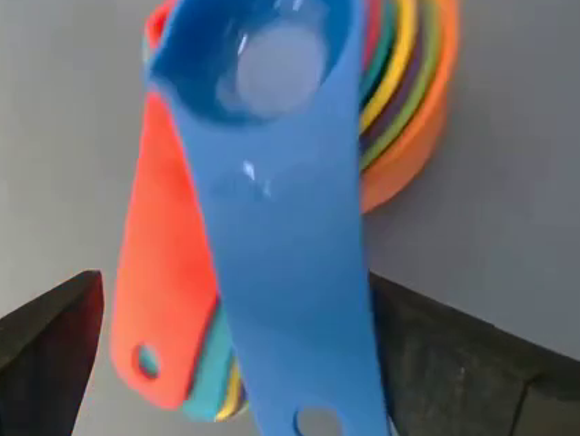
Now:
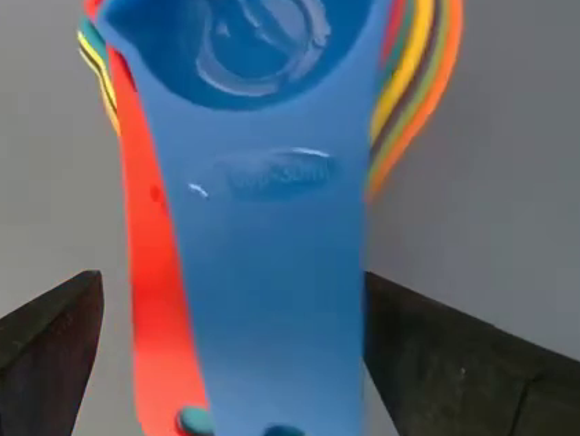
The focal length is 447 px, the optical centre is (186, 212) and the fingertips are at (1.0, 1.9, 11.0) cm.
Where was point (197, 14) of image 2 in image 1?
[227, 53]
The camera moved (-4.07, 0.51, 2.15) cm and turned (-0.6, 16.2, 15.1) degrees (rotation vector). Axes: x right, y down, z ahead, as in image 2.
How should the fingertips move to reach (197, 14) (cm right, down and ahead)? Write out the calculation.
In image 1: (227, 53)
Lens distortion: small
Corrected for the turn = (227, 53) rotated by (0.6, -16.2, -15.1) degrees = (55, 55)
Disparity in x = 55 − 197 = -142 px
Pixels from centre = 55 − 186 = -131 px
Depth = (focal length × move right − pixels from centre × move ahead) / disparity = (447 × (-4.07) − (-131) × 2.15) / (-142) = (-1819.29 − (-281.65)) / (-142) = -1537.64 / (-142) = 10.8 cm
Right of the camera = (x − centre x) × depth / focal length = (197 − 186) × 10.8 / 447 = 0.3 cm
Down from the camera = (y − centre y) × depth / focal length = (14 − 212) × 10.8 / 447 = -4.8 cm
From the fingertips = (right, down, depth) − fingertips = (0.3, -4.8, 10.8) − (1.0, 1.9, 11.0) = (-0.7, -6.7, -0.2) cm
Is that point where the fingertips would close? no
